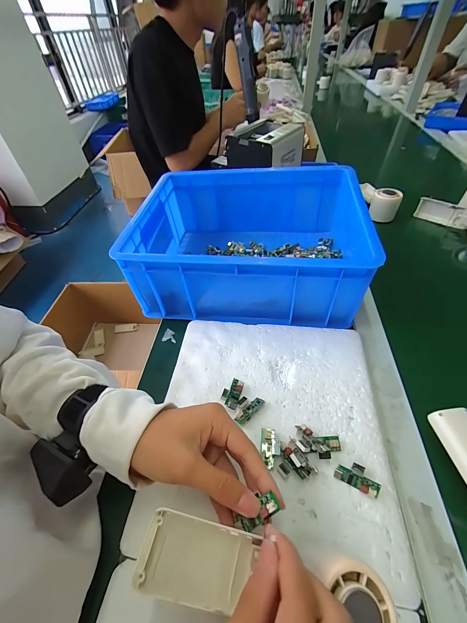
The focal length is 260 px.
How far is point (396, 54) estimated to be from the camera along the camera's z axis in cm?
146.0

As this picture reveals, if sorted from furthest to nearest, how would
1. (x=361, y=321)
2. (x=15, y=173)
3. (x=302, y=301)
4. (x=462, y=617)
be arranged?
(x=15, y=173) > (x=361, y=321) > (x=302, y=301) > (x=462, y=617)

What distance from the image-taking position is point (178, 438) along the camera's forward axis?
8.53 inches

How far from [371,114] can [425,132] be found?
78.6 centimetres

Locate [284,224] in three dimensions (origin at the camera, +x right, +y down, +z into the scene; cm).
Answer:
(10.6, -17.9, 54.3)

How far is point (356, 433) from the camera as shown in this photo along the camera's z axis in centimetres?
28.7

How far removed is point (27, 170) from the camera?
1.688m

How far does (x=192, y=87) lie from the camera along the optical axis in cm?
77.6

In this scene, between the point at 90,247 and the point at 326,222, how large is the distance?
208.4 centimetres

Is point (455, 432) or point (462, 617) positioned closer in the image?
point (462, 617)

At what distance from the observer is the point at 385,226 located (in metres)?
0.586

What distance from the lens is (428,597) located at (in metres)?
0.214

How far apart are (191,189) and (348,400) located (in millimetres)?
448

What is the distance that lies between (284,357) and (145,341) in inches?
41.20

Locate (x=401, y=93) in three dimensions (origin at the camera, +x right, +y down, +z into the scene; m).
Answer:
(0.834, -1.077, 1.310)

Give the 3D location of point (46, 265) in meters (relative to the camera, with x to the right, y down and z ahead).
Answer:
(-1.324, -0.328, 1.873)

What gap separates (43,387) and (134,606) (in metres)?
0.204

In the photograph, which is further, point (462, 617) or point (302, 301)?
point (302, 301)

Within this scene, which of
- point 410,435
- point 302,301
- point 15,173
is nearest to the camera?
point 410,435

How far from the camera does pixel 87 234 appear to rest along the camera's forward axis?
2.095 m

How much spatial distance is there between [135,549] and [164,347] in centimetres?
22.5

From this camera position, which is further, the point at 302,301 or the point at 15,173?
the point at 15,173

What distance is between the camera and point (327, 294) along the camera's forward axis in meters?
0.359
